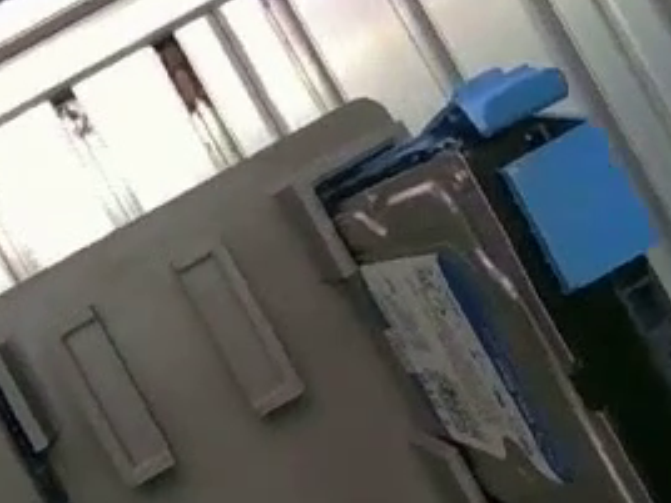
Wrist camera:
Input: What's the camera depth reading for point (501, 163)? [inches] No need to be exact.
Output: 8 in.
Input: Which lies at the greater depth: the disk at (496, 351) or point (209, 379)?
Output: Point (209, 379).
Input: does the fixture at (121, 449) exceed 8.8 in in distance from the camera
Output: Yes.
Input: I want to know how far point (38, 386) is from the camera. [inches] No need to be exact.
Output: 12 in.
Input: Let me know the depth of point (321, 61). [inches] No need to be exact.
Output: 14 in.
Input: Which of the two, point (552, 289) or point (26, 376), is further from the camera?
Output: Point (26, 376).
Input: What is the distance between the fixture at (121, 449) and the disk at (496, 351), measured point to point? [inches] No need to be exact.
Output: 5 in.
